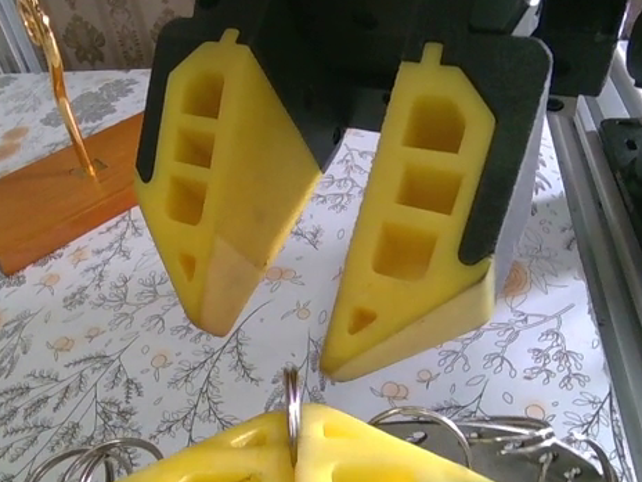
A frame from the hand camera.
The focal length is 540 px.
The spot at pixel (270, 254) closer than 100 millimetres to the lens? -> no
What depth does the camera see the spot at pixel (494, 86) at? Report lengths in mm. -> ~95 millimetres
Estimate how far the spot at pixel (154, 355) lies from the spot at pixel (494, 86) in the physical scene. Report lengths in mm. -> ~269 millimetres
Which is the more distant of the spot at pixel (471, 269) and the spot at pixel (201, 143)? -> the spot at pixel (201, 143)
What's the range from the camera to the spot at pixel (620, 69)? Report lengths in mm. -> ~534 millimetres
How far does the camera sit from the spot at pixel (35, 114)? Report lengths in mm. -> ~607 millimetres
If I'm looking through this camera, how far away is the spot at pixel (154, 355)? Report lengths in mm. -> ~312 millimetres
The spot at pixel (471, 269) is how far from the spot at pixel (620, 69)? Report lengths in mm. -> ~539 millimetres
